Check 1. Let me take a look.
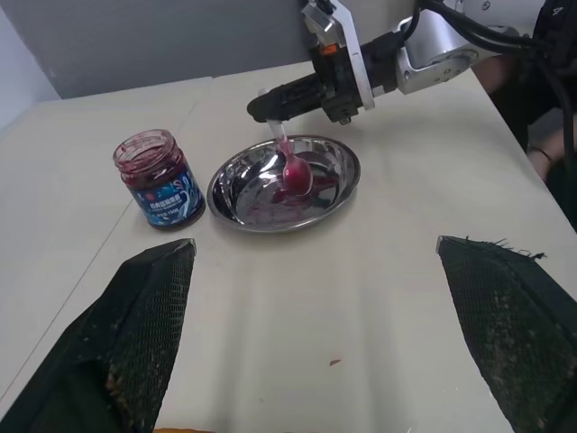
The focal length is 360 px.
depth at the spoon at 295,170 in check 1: 32.5 centimeters
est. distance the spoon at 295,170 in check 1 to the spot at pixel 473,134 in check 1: 19.1 centimeters
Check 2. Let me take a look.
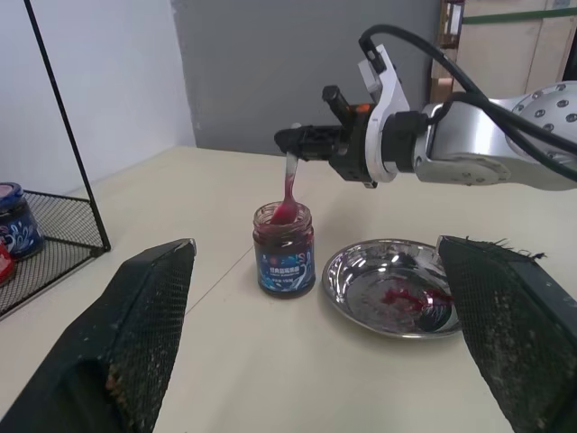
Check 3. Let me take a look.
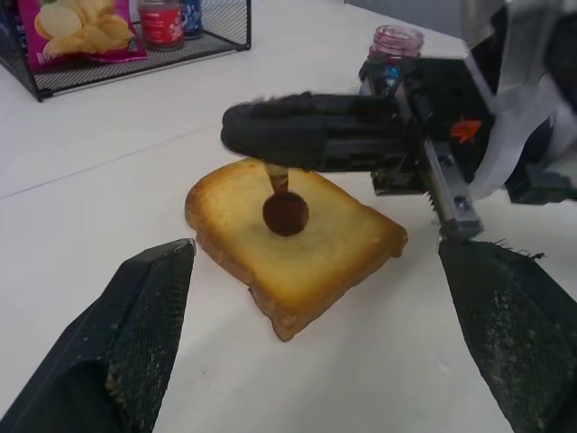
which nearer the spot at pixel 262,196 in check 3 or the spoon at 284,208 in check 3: the spoon at 284,208 in check 3
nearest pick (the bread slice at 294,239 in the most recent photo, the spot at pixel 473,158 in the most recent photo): the spot at pixel 473,158 in the most recent photo
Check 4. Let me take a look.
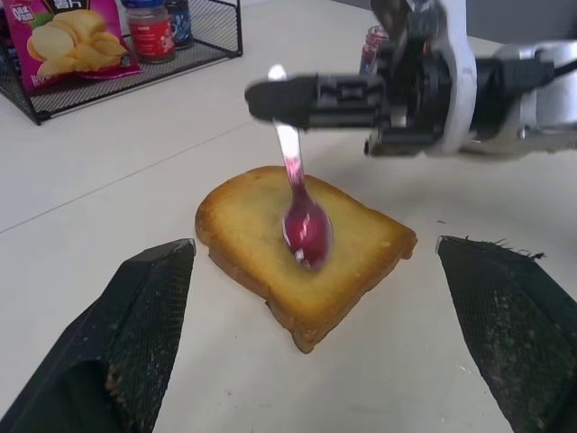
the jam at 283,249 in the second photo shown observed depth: 31.7 centimeters
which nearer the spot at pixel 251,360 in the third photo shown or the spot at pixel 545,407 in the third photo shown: the spot at pixel 545,407 in the third photo shown
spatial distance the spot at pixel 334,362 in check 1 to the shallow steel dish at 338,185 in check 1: 16.1 centimeters
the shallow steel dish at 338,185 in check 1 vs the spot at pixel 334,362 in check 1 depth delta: 10.8 centimeters
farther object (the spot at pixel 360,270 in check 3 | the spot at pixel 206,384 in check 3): the spot at pixel 360,270 in check 3
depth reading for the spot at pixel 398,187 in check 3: 19.0 centimeters
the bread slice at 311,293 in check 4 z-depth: 19.4 centimeters
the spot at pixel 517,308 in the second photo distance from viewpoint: 6.8 centimeters
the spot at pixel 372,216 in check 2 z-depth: 48.6 centimeters
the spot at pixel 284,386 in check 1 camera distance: 21.4 centimeters
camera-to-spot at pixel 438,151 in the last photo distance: 19.7 centimeters
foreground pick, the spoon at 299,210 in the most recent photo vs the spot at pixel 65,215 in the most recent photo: the spoon at 299,210 in the most recent photo
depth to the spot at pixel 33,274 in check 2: 41.9 centimeters
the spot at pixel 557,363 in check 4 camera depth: 6.0 centimeters
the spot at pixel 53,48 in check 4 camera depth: 40.9 centimeters
